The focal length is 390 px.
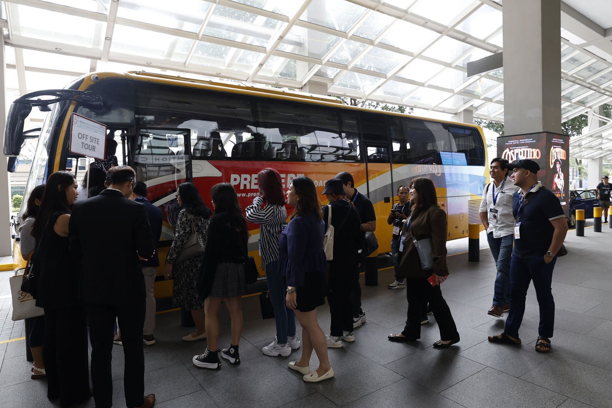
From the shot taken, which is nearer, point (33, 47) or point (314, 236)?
point (314, 236)

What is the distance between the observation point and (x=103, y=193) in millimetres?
2873

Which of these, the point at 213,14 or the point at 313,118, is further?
the point at 213,14

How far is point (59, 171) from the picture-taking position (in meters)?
3.34

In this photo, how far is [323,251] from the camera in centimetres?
338

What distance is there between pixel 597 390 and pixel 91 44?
13.1 meters

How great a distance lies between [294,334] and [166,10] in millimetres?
9961

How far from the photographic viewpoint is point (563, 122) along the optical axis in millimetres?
32704

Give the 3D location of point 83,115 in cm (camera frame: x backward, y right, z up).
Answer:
(-487, -275, 110)

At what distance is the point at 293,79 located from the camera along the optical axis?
14992mm

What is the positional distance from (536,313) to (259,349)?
3.60m

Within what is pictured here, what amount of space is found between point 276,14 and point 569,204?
9.20m

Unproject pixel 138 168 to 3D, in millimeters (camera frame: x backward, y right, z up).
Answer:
(-5141, -2182, 466)

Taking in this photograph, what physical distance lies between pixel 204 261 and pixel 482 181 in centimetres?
859

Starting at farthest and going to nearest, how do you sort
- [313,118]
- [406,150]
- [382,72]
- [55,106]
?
[382,72], [406,150], [313,118], [55,106]

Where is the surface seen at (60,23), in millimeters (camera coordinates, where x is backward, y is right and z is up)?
(-10244, -6398, 4719)

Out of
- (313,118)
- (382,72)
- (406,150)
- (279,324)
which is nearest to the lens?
(279,324)

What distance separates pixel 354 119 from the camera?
737 cm

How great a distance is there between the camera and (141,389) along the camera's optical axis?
3.00 m

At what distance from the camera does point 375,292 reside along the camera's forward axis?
20.5 feet

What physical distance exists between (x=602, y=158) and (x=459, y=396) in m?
37.8

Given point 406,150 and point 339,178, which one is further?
point 406,150

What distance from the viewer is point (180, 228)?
4067 millimetres
